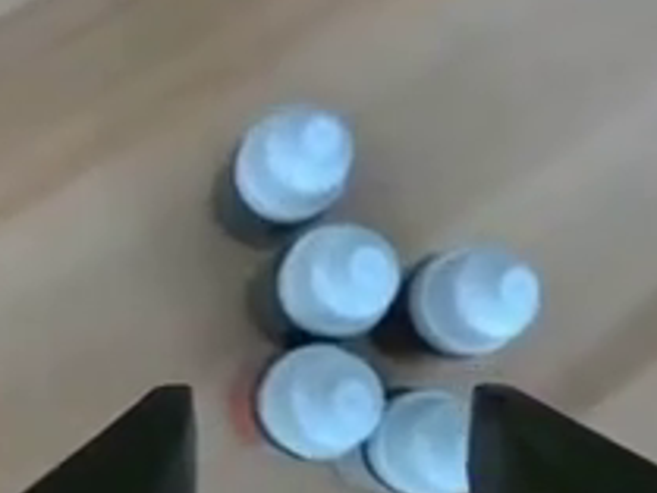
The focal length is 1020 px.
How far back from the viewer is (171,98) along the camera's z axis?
7.66 inches

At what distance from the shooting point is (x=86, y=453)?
0.09m

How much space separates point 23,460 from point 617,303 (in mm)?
120

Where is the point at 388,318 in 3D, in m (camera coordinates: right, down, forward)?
(0.011, 0.013, 0.193)

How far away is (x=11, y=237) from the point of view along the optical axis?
18.2 cm

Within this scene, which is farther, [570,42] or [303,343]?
[570,42]

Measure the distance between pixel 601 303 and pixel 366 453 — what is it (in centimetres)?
7.0

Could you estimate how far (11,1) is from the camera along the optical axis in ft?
0.62

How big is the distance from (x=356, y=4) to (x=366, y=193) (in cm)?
3.9

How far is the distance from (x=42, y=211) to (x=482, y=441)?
0.360ft

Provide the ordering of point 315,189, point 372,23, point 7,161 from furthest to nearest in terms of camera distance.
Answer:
point 372,23, point 7,161, point 315,189

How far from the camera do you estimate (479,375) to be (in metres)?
0.20

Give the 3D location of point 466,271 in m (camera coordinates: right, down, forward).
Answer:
(0.021, 0.004, 0.160)

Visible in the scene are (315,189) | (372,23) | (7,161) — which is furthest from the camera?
(372,23)

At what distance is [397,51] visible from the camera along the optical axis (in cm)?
20.8

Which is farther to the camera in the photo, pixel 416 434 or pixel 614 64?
pixel 614 64

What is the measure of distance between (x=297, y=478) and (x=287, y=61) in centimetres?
8.0

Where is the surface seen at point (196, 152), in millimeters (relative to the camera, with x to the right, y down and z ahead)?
(-25, -18, 194)

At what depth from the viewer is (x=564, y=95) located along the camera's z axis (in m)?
0.22

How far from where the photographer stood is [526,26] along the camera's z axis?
0.22 m

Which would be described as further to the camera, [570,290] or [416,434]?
[570,290]

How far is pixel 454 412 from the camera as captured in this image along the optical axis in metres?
0.16

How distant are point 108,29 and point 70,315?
55 millimetres
